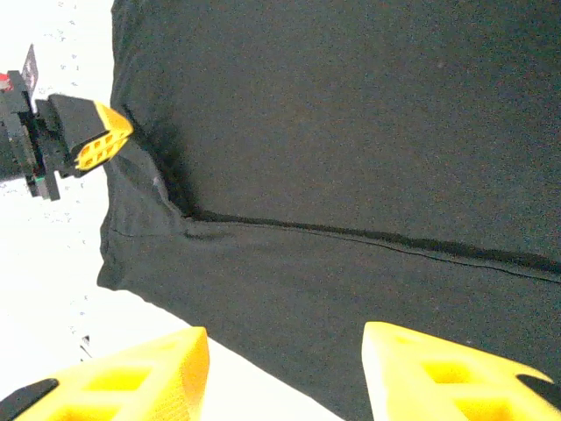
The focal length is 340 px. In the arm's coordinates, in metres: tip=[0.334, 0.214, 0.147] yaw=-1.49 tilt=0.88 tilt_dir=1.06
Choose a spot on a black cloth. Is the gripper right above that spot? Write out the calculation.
Black cloth: at (336, 166)
Spot straight below the gripper: (454, 274)
Error right in the picture ≈ -0.075 m
Error up in the picture ≈ 0.066 m
Picture right, in the arm's axes = (cos(yaw), sin(yaw)) = (cos(-1.49), sin(-1.49)) = (0.081, -0.997)
Picture up, in the arm's axes = (-sin(yaw), cos(yaw)) = (0.997, 0.081)
Move = error right × picture right + error up × picture up = -0.075 × (0.081, -0.997) + 0.066 × (0.997, 0.081) = (0.060, 0.080) m
New position = tip + move = (0.334, 0.214) + (0.060, 0.080) = (0.394, 0.294) m
Length of the move = √(0.060² + 0.080²) = 0.100 m
Lined up (within 0.02 m)? 0.100 ≥ 0.02, so no
